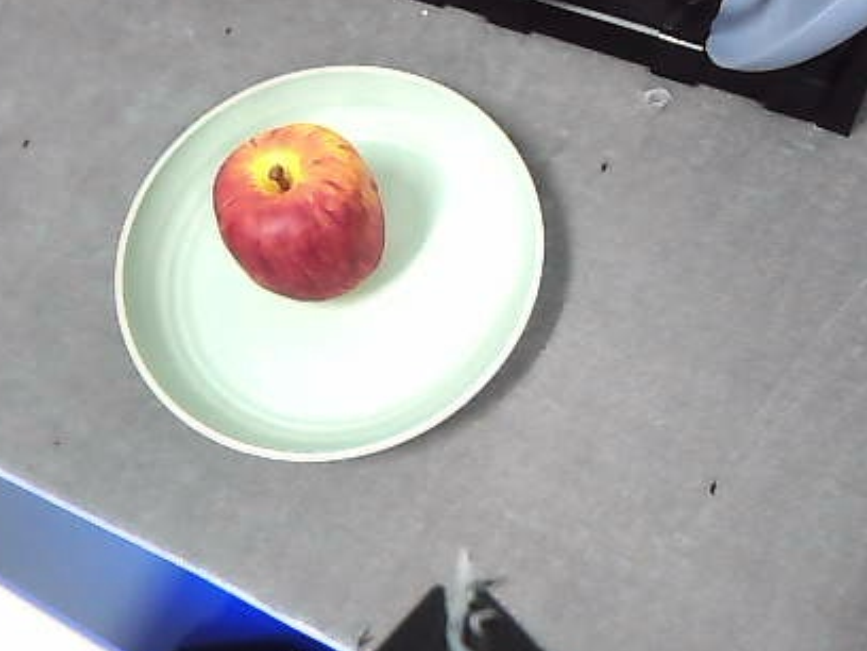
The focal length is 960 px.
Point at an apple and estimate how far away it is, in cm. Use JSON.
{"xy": [298, 209], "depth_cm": 39.5}
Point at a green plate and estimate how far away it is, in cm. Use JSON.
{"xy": [404, 326], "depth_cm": 44.4}
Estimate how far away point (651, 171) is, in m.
0.460
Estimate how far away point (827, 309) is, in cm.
42.9
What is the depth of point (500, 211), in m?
0.448
